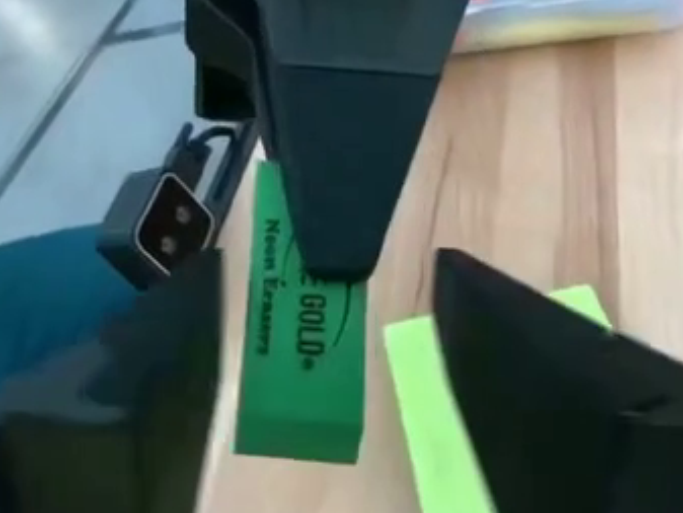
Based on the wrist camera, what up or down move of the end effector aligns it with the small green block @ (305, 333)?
Just 0.9 cm down.
